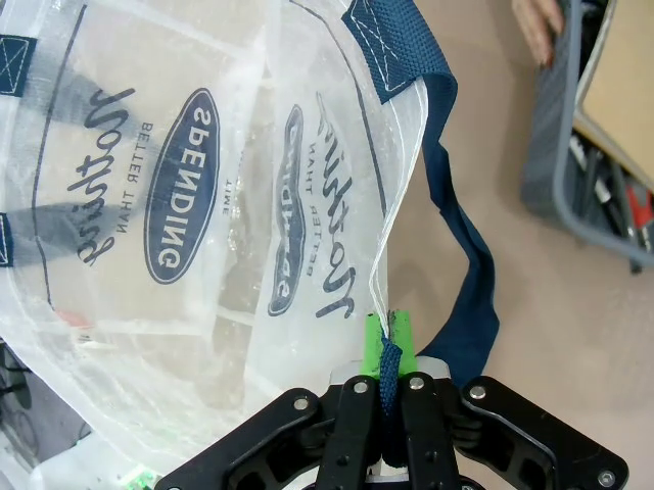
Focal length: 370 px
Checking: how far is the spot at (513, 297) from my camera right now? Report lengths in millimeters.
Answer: ~295 mm
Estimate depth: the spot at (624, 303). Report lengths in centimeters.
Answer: ~25.6 cm
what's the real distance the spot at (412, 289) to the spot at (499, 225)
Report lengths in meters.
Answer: ~0.097 m
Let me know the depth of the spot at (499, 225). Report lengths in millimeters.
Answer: ~304 mm
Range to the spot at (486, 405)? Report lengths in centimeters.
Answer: ~8.9 cm
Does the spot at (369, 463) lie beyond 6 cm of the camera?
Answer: yes
